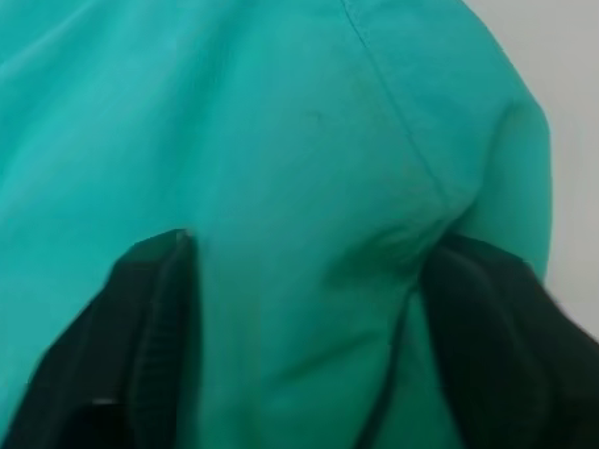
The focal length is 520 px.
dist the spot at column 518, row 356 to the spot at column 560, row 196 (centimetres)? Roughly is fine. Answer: Approx. 4 cm
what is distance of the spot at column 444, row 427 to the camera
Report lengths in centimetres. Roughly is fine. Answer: Approx. 8 cm
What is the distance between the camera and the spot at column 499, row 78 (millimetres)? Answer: Approx. 94 mm
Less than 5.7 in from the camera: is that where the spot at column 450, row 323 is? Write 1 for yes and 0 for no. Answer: 1
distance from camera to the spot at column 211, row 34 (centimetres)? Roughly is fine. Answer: Approx. 11 cm
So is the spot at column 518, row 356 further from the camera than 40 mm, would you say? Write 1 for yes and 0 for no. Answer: 1
